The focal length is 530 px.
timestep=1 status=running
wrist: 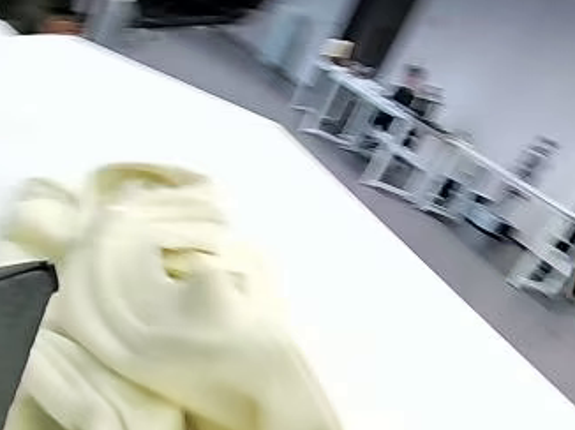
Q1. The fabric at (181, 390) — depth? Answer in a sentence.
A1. From the look of it, the fabric at (181, 390) is 17.1cm from the camera.

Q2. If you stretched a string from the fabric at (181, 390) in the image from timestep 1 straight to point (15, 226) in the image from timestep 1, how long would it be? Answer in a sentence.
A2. The fabric at (181, 390) in the image from timestep 1 and point (15, 226) in the image from timestep 1 are 15.8cm apart.

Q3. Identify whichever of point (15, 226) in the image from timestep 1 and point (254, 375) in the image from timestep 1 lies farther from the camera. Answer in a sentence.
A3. Of point (15, 226) in the image from timestep 1 and point (254, 375) in the image from timestep 1, the more remote from the camera is point (15, 226) in the image from timestep 1.

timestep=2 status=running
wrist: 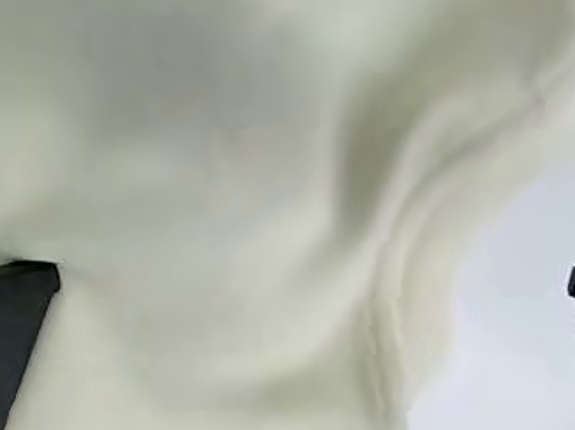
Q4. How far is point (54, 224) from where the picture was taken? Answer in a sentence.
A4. The image puts point (54, 224) at a depth of 9.7cm.

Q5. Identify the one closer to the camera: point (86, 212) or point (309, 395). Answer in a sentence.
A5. Between point (86, 212) and point (309, 395), the one that comes first in depth is point (86, 212).

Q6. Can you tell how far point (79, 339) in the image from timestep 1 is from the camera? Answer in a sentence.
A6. Along the camera's viewing axis, point (79, 339) in the image from timestep 1 is 17.7cm out.

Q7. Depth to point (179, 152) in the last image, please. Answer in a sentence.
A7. The distance between the lens and point (179, 152) in the last image is 10.3cm.

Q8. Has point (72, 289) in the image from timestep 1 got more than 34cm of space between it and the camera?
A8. no

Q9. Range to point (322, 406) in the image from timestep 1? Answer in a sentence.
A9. Point (322, 406) in the image from timestep 1 lies at roughly 16.4cm from the camera.

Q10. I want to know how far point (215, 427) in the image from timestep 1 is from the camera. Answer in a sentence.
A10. Looking through the camera, point (215, 427) in the image from timestep 1 is about 17.3cm away.

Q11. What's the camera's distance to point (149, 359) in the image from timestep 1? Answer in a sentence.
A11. Point (149, 359) in the image from timestep 1 lies at roughly 17.3cm from the camera.

